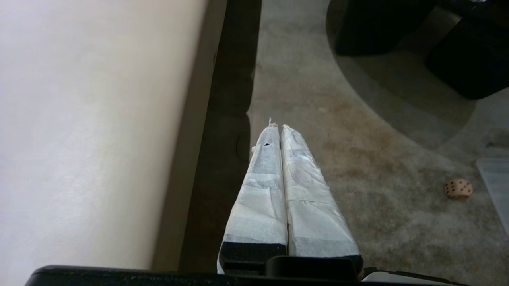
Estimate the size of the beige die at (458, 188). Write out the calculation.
True size ~ 6.2 cm
Edge pixels: (458, 178), (458, 199)
Size in the image = 199 - 178 = 21 px
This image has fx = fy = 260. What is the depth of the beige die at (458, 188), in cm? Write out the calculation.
Distance from the camera = focal length * true size / size in the image = 260 * 6.2 / 21 = 76.8 cm
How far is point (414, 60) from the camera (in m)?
1.016
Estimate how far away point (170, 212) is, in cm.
30.1
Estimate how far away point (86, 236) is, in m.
0.235
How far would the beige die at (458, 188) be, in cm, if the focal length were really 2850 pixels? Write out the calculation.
Distance from the camera = focal length * true size / size in the image = 2850 * 6.2 / 21 = 841.4 cm
